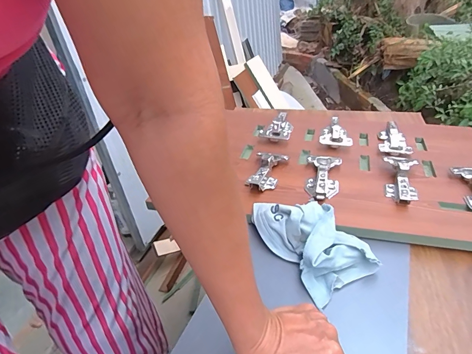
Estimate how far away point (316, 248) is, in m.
0.410
